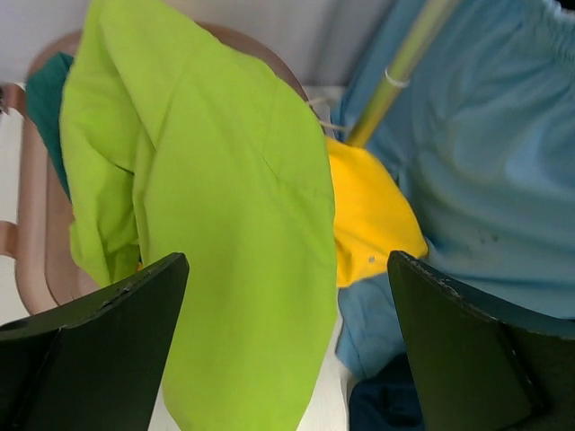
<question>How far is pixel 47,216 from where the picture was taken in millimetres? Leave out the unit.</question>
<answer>383</answer>
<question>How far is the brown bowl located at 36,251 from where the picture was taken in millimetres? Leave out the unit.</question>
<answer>360</answer>
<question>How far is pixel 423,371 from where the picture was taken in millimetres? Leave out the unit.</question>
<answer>111</answer>
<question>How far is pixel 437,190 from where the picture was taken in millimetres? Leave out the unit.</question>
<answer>397</answer>
